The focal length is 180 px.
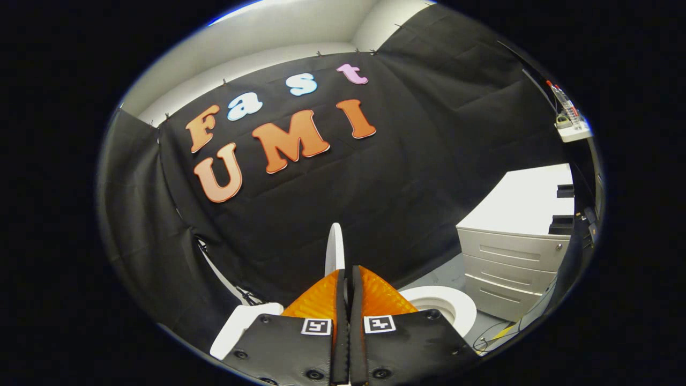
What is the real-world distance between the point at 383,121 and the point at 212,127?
1.112m

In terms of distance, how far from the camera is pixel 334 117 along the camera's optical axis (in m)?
0.935

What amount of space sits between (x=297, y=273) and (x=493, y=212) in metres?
1.057

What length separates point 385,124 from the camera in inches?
39.70

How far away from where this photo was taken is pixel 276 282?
0.970 metres

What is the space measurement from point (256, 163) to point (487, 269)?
1.159 m

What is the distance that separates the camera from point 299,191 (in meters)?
0.905

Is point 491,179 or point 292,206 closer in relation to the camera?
point 292,206

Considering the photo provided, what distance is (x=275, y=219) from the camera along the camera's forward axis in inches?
35.20

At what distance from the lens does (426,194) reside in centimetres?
107.7

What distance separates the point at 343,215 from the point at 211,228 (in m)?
0.855

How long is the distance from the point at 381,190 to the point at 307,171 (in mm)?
437

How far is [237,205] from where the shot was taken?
2.797ft

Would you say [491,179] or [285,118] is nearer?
[285,118]

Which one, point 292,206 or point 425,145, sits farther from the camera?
point 425,145

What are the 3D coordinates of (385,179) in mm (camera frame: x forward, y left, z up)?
(1011, -218, 141)

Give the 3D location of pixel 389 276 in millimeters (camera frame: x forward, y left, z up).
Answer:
(1073, -282, -602)

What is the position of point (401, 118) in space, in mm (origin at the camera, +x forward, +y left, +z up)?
(1028, -354, 629)

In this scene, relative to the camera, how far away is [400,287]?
110.4 cm

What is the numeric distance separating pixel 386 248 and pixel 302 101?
1.162 meters

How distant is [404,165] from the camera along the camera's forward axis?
1.047 meters
